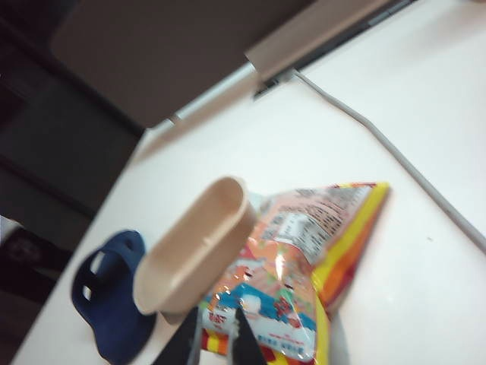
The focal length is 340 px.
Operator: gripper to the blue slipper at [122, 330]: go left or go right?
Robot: left
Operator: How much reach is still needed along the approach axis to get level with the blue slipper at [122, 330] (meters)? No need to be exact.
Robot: 0.21 m
